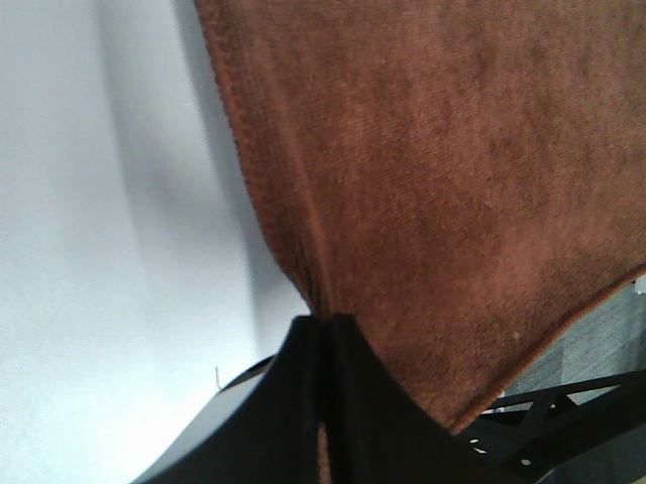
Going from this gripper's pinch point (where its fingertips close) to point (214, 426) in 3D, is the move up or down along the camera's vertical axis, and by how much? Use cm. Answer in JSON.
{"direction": "down", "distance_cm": 3.6}

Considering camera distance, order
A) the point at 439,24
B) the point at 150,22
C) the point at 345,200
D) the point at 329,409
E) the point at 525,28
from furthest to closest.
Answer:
the point at 525,28 > the point at 439,24 > the point at 345,200 > the point at 150,22 > the point at 329,409

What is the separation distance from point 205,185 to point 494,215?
0.370 ft

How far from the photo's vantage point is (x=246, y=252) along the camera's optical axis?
0.16 meters

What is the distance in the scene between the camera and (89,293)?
0.442ft

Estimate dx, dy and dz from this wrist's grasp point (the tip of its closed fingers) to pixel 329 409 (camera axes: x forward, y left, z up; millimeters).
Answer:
(-18, -2, -7)

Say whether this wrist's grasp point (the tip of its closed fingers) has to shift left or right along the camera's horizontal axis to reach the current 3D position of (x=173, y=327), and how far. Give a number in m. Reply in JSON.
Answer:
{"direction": "left", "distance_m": 0.044}

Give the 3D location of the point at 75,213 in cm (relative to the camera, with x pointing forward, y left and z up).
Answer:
(12.8, 6.3, 0.2)

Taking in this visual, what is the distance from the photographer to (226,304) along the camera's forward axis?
158mm

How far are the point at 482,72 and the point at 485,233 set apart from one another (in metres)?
0.06

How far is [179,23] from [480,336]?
145 millimetres

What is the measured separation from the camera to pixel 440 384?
0.17m

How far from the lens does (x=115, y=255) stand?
13.6cm

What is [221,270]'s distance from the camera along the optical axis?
0.504 feet

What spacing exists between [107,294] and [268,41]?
84 millimetres

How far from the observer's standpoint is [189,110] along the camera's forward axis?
0.14m

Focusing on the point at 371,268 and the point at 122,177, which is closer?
the point at 122,177

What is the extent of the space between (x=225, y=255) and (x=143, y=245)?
0.081ft

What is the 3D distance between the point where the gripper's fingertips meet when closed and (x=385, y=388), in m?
0.04

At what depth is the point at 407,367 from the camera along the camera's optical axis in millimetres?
163

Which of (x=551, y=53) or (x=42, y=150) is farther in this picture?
(x=551, y=53)

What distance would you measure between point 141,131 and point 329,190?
0.182 feet

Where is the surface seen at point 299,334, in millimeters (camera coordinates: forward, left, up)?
(105, 5, -24)

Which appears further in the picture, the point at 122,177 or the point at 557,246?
the point at 557,246

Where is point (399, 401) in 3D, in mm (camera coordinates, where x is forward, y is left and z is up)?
(80, -13, -29)

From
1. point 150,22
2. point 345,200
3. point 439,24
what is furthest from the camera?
point 439,24

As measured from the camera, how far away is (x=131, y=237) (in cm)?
13.7
